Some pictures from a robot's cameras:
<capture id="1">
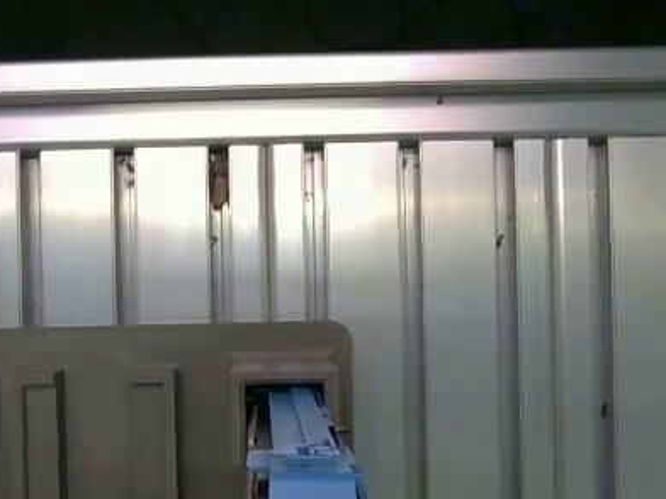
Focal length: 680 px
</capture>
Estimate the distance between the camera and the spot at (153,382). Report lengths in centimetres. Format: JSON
{"estimate_cm": 25.9}
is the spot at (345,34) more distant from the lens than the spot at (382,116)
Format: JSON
{"estimate": true}
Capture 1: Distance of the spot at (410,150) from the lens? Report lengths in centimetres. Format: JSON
{"estimate_cm": 29.4}
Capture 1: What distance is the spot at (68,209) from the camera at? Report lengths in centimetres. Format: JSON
{"estimate_cm": 27.6}
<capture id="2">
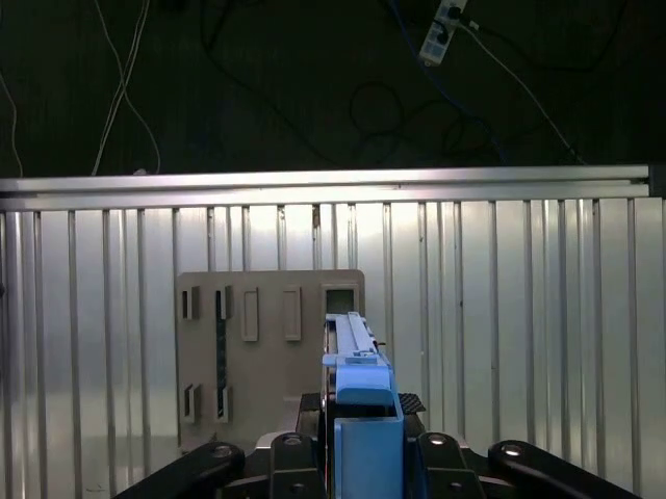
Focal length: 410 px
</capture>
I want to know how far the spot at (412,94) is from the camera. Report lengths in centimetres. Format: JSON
{"estimate_cm": 129.6}
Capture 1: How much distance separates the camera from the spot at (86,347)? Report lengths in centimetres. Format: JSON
{"estimate_cm": 26.5}
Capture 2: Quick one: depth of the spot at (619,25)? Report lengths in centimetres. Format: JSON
{"estimate_cm": 129.9}
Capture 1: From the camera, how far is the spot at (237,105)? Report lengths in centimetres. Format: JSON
{"estimate_cm": 28.5}
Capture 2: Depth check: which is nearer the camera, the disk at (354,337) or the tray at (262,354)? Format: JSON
{"estimate": "disk"}
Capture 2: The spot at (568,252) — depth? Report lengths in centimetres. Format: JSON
{"estimate_cm": 46.7}
